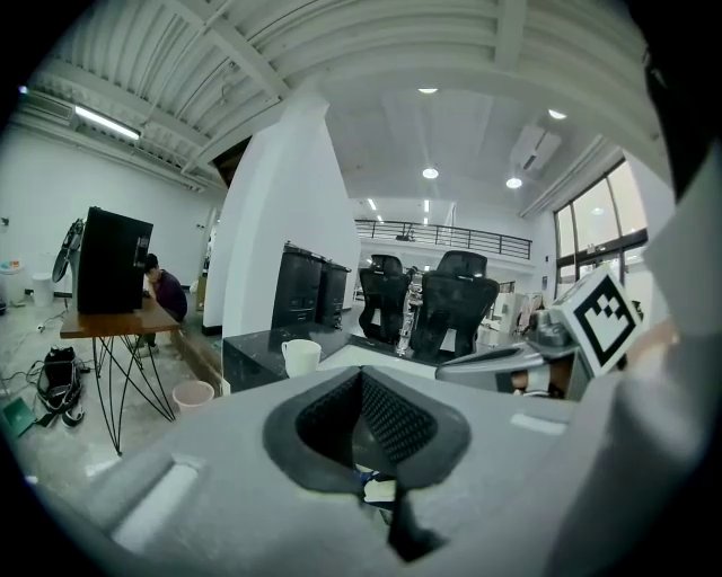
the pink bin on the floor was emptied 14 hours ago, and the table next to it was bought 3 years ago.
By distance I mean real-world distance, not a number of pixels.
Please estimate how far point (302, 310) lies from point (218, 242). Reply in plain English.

The distance separating point (302, 310) and point (218, 242) is roughly 1.13 m.

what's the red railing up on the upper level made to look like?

the railing up there is actually black, not red, with horizontal bars.

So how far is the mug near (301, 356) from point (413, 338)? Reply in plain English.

Measured point to point, the mug near (301, 356) and point (413, 338) are 1.02 m apart.

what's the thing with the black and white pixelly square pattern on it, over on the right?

it's a white block with a square printed marker on it, like a fiducial tag.

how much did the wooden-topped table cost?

can't tell from the photo

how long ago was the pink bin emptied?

14 hours ago

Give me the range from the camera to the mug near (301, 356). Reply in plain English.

The camera depth at the mug near (301, 356) is 0.34 m.

